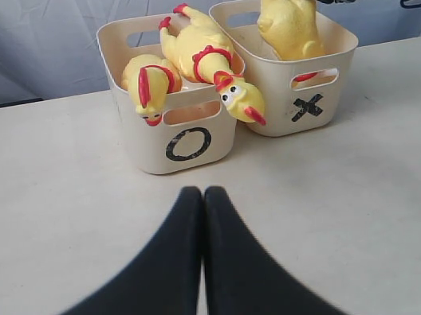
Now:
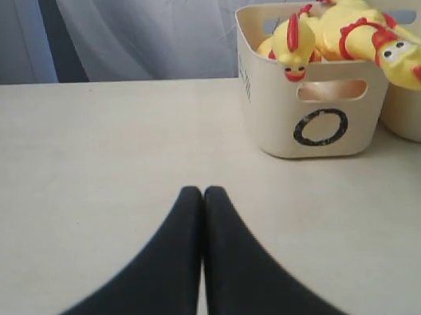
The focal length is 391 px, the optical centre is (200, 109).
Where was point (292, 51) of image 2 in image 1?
[145, 105]
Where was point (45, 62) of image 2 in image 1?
out of view
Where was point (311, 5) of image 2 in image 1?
[170, 18]
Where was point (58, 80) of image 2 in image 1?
out of view
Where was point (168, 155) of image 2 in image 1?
[47, 192]
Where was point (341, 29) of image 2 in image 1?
[193, 57]
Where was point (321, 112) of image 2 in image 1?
[187, 132]
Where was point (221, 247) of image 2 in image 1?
on the gripper
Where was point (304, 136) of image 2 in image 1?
[175, 154]
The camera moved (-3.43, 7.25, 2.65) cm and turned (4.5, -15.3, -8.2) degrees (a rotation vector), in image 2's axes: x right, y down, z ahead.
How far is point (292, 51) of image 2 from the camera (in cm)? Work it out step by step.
In image 1: (145, 105)
Lens distortion: small
Corrected for the turn = (145, 105) rotated by (-4.5, 15.3, 8.2) degrees = (249, 136)
Shift in y = 136 - 51 = 85 px
Pixels from centre = 136 - 109 = 27 px
Depth = (focal length * move down - pixels from centre * move ahead) / shift = (391 * 7.25 - 27 * 2.65) / 85 = (2834.75 - 71.55) / 85 = 2763.2 / 85 = 32.5 cm
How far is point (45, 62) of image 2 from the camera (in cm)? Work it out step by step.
In image 1: out of view, so can't triangulate
Estimated depth ≈ 102.1 cm
